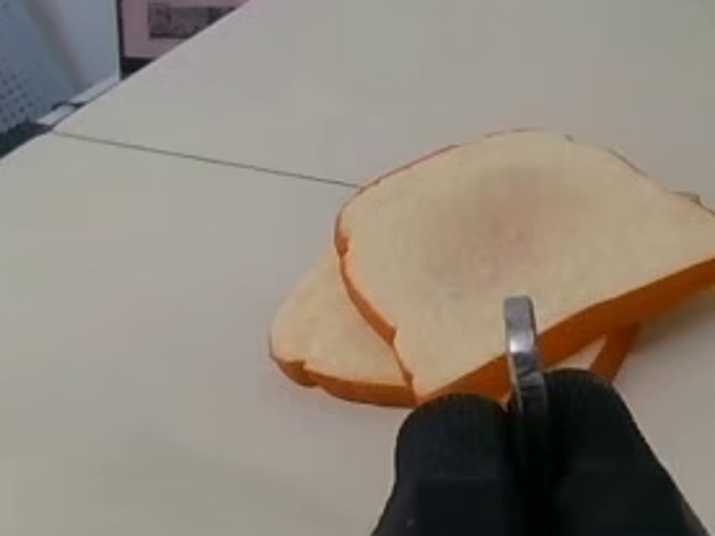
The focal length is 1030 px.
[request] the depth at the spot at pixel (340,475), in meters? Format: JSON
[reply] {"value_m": 0.309}
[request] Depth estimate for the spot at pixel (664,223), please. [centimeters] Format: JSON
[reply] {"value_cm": 31.8}
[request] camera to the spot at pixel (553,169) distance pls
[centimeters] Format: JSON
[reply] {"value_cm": 36.7}
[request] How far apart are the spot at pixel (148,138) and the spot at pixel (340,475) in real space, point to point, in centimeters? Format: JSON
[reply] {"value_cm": 36.7}
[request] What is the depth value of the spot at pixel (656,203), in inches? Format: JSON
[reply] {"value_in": 12.9}
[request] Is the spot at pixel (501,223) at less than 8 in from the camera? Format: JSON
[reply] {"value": false}
